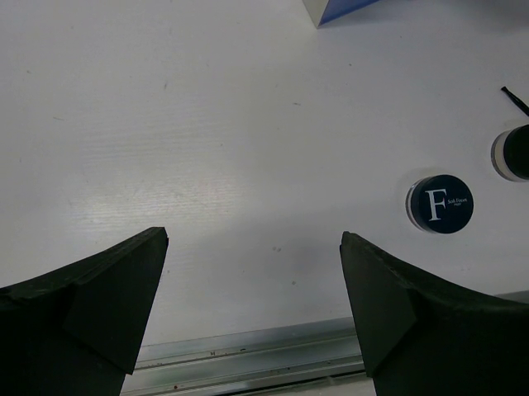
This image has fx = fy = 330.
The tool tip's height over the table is 0.198 m.
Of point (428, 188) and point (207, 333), point (207, 333) is lower.
